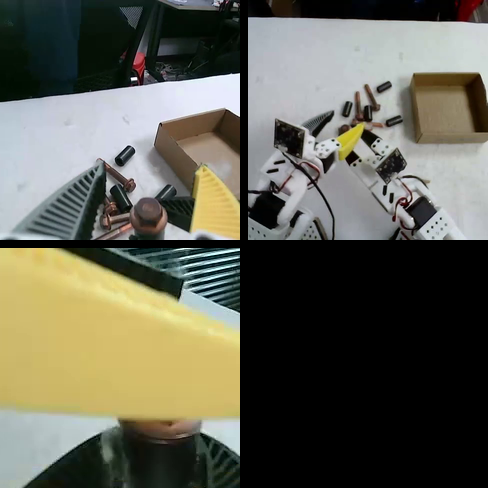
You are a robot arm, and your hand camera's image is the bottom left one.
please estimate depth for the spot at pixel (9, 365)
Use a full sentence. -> The spot at pixel (9, 365) sits 0.077 meters from the camera.
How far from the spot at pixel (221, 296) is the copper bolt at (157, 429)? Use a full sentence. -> The segment joining the copper bolt at (157, 429) and the spot at pixel (221, 296) has a length of 1.355 meters.
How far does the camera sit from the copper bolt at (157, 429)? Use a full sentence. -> The distance from the camera to the copper bolt at (157, 429) is 0.110 meters.
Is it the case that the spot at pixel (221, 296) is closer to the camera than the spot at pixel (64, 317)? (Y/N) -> N.
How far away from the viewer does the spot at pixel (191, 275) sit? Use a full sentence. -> From the viewpoint of this photo, the spot at pixel (191, 275) is 1.277 meters away.
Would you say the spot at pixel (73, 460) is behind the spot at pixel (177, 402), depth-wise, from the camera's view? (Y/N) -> Y.
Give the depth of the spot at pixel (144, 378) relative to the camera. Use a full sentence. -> The camera depth at the spot at pixel (144, 378) is 0.088 meters.
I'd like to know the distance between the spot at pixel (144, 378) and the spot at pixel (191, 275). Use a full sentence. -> The distance separating the spot at pixel (144, 378) and the spot at pixel (191, 275) is roughly 1.234 meters.
